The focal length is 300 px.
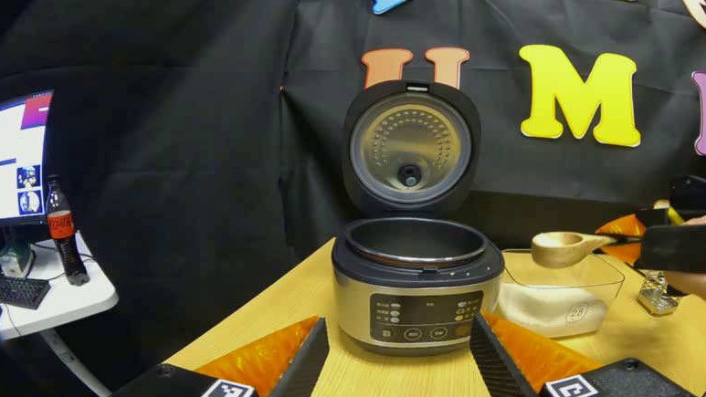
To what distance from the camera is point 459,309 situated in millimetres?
247

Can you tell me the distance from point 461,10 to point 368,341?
0.924 m

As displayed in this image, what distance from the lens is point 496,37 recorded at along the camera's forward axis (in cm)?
59.7

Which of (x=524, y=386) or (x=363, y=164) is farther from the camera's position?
(x=363, y=164)

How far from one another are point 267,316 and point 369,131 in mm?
344

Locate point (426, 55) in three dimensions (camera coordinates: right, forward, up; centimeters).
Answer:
(19.0, 70.1, 45.9)

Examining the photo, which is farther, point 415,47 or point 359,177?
point 415,47

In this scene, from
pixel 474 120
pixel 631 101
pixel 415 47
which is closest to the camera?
pixel 474 120

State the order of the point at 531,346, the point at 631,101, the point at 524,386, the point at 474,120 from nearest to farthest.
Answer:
the point at 524,386 → the point at 531,346 → the point at 474,120 → the point at 631,101

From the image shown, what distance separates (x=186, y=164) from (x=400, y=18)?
803mm

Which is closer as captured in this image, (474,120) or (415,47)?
(474,120)

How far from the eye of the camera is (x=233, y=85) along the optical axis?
77.5cm

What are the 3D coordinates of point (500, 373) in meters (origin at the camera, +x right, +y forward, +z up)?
(0.054, 0.083, -0.080)

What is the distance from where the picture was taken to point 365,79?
2.587 feet

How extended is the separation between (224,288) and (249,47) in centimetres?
87.6

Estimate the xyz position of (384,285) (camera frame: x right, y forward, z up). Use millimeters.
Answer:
(27, 254, -91)

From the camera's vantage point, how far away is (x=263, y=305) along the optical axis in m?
0.413

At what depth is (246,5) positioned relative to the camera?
710 millimetres

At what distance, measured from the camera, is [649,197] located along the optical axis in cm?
44.3

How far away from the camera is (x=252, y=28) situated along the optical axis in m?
0.759

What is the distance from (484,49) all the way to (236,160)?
79.6 centimetres

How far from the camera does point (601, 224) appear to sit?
0.540m

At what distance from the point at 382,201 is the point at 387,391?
31.0 centimetres
